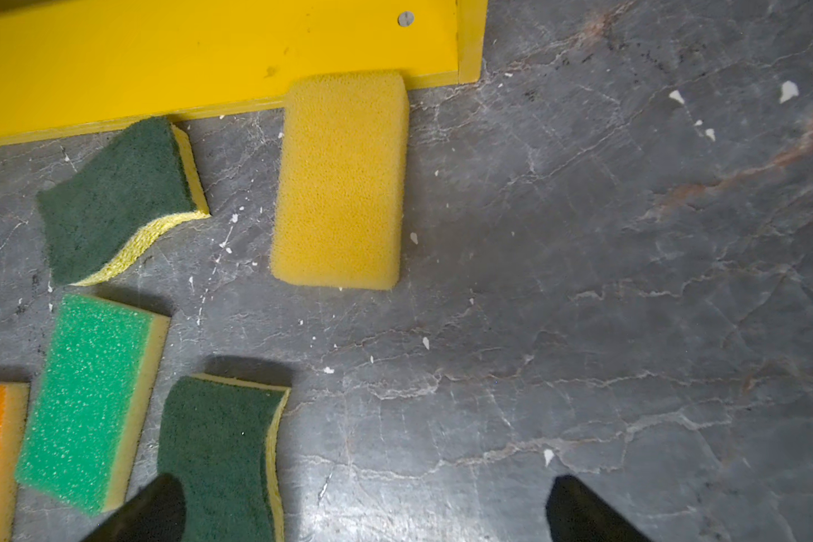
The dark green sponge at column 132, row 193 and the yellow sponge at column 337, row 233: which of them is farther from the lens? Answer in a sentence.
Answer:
Looking at the dark green sponge at column 132, row 193 and the yellow sponge at column 337, row 233, the one further back is the dark green sponge.
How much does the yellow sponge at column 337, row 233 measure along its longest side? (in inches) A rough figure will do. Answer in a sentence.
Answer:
The estimated length of the yellow sponge at column 337, row 233 is 5in.
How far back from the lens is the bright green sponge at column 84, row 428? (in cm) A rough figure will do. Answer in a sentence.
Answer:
Along the camera's viewing axis, the bright green sponge at column 84, row 428 is 23cm out.
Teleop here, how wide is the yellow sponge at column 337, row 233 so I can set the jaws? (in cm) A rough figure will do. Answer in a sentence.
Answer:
Side to side, the width of the yellow sponge at column 337, row 233 is about 7cm.
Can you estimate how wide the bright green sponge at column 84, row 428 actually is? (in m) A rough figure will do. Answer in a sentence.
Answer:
The breadth of the bright green sponge at column 84, row 428 is about 0.07m.
